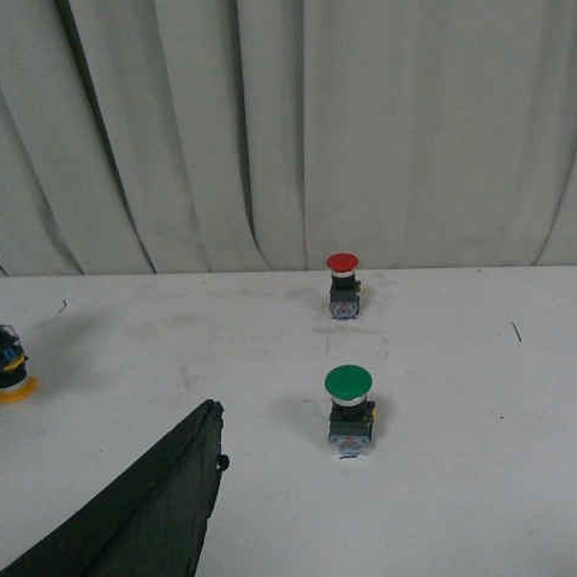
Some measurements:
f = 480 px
What distance separates the green button @ 349,410 from the camera? [millimeters] Answer in JSON.
Answer: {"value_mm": 388}
The green button @ 349,410 — how much sideways and how much up or down to line up? [millimeters] Answer in JSON. Count right and down as positive.
Answer: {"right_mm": -17, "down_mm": 206}
